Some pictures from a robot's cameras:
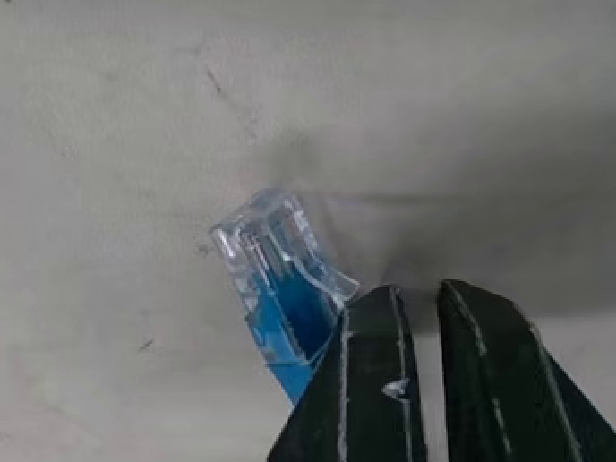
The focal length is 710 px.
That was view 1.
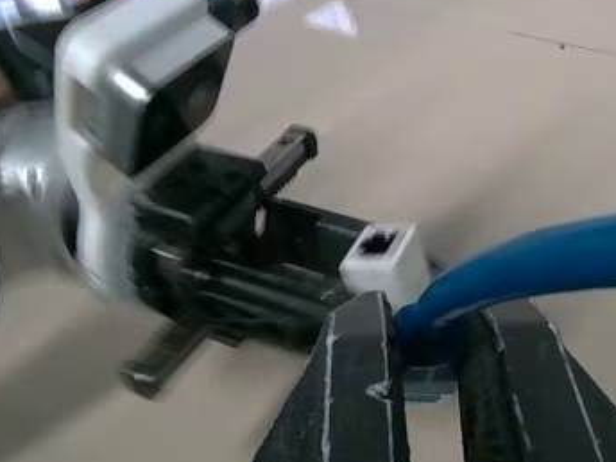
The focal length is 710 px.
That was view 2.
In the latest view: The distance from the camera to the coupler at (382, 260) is 20.3 cm.
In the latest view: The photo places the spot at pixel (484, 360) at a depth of 7.6 cm.
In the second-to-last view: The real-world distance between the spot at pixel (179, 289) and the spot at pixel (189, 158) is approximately 2.0 cm.
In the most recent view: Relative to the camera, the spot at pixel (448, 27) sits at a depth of 43.6 cm.
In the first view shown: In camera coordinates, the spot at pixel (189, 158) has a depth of 9.4 cm.
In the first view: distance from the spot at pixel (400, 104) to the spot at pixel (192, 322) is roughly 4.3 cm
